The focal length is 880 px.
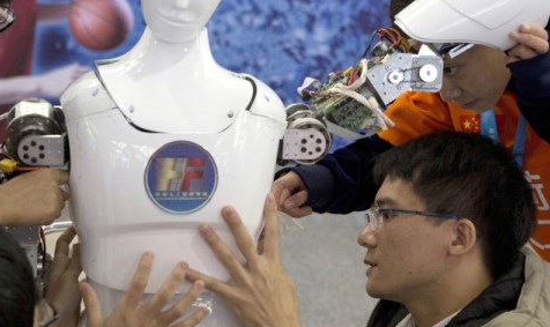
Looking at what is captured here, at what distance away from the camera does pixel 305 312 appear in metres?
3.17

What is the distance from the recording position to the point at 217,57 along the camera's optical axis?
3961mm

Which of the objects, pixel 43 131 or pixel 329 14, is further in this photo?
pixel 329 14

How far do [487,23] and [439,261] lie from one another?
38 centimetres

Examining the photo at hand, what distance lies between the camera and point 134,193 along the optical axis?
1.28 metres

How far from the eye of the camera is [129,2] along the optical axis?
12.8 ft

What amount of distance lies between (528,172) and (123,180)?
0.74 metres

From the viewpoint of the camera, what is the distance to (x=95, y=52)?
3.95 m

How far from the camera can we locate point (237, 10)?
12.8 feet

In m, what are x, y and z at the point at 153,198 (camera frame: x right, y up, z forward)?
(-0.18, -0.05, 1.28)

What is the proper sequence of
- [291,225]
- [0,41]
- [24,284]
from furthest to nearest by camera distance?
[0,41]
[291,225]
[24,284]

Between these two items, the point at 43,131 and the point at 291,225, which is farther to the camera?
the point at 291,225

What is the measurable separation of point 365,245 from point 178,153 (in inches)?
14.3

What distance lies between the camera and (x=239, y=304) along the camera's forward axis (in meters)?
1.29

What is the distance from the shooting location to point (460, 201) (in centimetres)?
140

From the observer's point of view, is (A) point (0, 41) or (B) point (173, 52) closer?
(B) point (173, 52)

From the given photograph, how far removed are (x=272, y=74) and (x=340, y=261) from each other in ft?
3.10

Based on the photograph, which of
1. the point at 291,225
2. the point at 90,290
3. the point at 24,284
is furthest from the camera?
the point at 291,225

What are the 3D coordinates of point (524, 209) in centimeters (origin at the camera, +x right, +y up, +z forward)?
(40, -7, 143)

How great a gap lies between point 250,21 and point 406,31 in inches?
106

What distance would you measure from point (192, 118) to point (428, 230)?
1.37 feet

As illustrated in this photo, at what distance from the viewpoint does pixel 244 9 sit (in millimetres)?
3902

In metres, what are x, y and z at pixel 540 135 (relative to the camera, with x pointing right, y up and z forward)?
(0.42, 0.04, 1.40)
